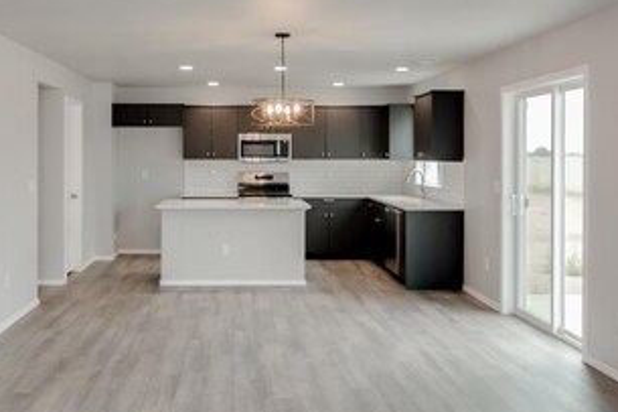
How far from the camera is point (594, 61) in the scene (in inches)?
189

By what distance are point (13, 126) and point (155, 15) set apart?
1936 millimetres

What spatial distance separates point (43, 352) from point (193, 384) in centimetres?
132

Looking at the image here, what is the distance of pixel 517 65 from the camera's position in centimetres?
602

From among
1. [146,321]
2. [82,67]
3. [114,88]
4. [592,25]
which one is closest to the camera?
[592,25]

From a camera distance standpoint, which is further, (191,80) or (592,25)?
(191,80)

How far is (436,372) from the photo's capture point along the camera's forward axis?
183 inches

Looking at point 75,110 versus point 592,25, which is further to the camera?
point 75,110

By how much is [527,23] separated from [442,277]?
3212mm

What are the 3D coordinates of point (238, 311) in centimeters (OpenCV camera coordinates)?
(-67, 97, 624)

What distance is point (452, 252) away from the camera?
24.4ft

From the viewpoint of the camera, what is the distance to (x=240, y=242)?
24.1 ft

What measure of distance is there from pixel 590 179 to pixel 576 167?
18.3 inches

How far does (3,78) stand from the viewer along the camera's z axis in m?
5.19

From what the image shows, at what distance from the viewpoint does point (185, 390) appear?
13.6 feet

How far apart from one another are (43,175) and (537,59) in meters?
5.04

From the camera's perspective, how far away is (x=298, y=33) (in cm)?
512

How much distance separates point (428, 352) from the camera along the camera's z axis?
5.11 meters

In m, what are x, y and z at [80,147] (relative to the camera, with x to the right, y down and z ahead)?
(-2.91, -0.75, 8.20)

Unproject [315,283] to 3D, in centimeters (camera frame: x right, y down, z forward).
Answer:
(5, 85, 764)

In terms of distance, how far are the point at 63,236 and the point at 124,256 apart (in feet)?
6.42

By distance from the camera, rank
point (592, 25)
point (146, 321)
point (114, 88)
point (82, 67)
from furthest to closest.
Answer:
1. point (114, 88)
2. point (82, 67)
3. point (146, 321)
4. point (592, 25)
